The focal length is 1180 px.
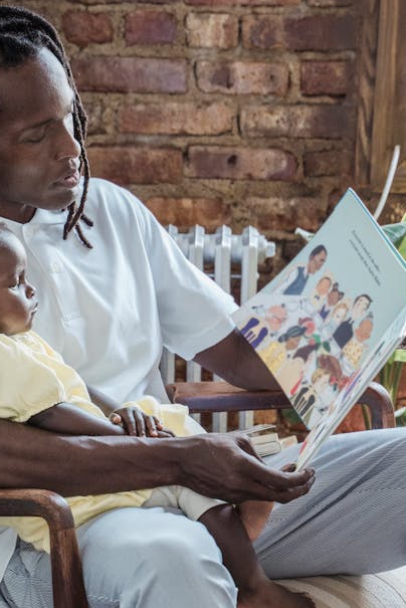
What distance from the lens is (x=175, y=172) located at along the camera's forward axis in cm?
272

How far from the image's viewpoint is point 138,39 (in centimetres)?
266

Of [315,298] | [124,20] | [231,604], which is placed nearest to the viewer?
[231,604]

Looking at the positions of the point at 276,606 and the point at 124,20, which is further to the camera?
the point at 124,20

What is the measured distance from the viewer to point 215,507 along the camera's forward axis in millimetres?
1542

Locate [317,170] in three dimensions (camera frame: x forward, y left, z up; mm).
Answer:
(2751, -261, 306)

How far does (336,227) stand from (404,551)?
18.1 inches

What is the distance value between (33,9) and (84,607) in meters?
1.62

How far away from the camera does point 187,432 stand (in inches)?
67.8

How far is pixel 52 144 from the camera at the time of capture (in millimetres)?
1697

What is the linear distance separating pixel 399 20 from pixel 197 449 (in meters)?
1.49

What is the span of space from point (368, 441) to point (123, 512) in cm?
38

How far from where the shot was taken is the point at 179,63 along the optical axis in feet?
8.80

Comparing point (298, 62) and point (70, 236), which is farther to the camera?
point (298, 62)

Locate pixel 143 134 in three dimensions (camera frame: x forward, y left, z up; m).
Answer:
(2.71, 0.14, 0.38)

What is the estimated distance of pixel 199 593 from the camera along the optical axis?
4.43 feet

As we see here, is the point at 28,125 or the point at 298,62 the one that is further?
the point at 298,62

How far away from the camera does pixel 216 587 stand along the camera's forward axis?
1363 millimetres

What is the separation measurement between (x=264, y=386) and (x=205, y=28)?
1031mm

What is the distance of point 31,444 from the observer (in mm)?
1493

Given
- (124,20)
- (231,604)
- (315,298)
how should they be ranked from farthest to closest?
(124,20) → (315,298) → (231,604)

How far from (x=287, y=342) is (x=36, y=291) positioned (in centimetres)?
37

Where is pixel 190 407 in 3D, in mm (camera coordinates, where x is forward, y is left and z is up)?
(1938, 21, -170)
